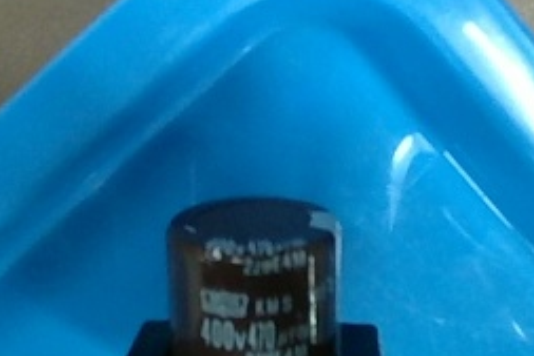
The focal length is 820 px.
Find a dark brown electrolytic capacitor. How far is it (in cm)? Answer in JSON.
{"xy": [252, 260], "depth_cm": 12.5}
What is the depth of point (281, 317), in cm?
12.7
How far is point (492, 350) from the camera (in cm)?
17.8
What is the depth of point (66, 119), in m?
0.126
